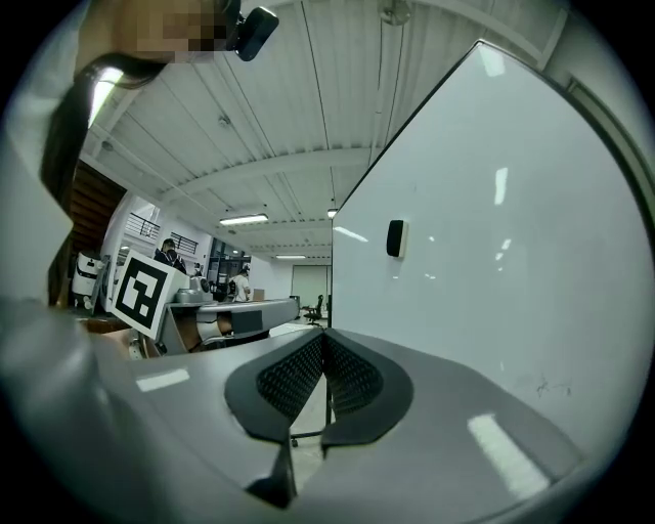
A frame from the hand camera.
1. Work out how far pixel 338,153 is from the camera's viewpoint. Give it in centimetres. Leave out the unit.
144
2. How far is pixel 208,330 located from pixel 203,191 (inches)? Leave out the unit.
115
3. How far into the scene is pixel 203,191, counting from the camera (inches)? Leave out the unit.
78
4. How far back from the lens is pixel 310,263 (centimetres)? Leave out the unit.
340
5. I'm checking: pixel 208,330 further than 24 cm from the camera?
no
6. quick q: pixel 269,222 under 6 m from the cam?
yes
